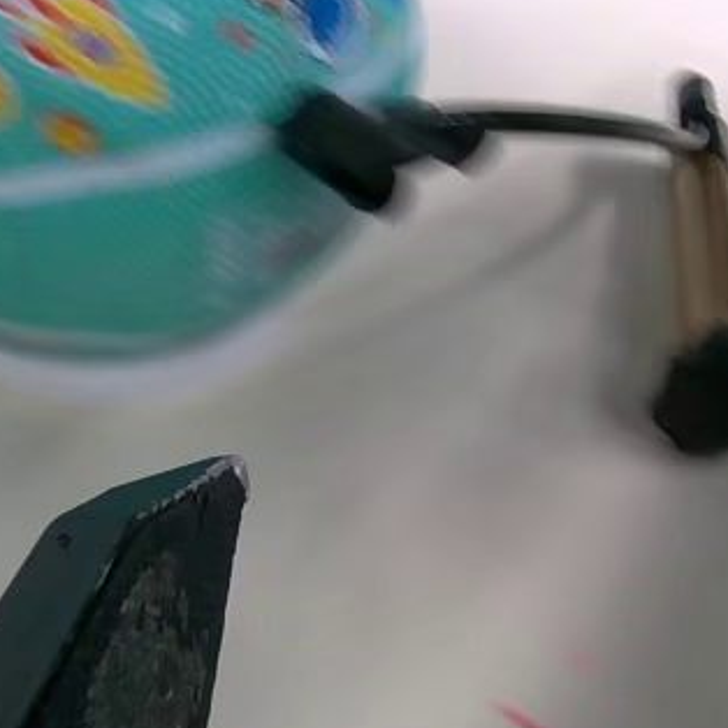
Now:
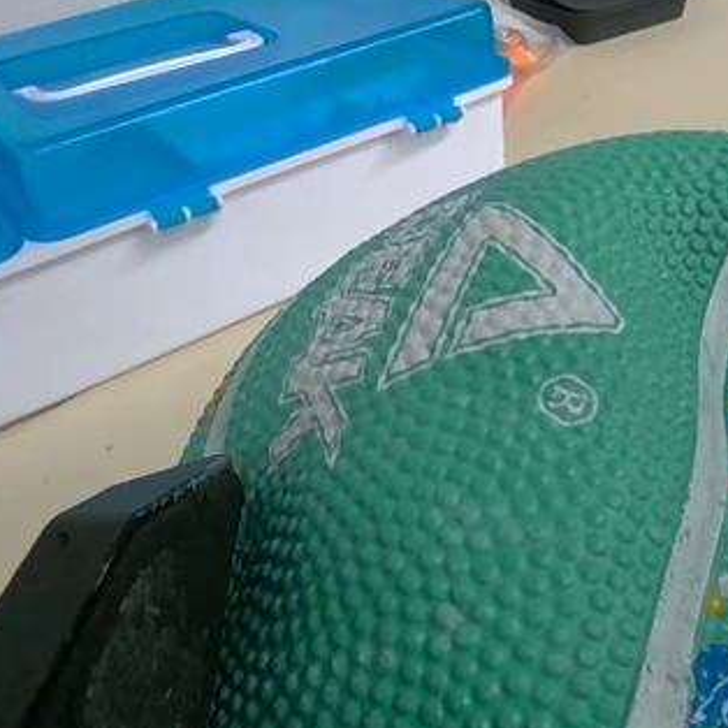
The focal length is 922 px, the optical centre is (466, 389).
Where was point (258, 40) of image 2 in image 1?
out of view
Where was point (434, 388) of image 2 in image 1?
out of view
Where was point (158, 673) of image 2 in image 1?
on the gripper
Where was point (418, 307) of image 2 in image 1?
out of view
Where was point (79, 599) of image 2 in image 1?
on the gripper
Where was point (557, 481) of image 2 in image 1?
out of view
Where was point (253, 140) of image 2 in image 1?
out of view
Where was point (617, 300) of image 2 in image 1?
out of view
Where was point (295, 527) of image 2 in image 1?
out of view
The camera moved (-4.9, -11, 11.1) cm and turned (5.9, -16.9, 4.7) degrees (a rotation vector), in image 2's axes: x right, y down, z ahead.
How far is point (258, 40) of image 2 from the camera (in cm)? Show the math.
In image 1: out of view, so can't triangulate
Depth ≈ 40.1 cm
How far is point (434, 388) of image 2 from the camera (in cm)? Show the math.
In image 1: out of view, so can't triangulate
Depth ≈ 9.0 cm
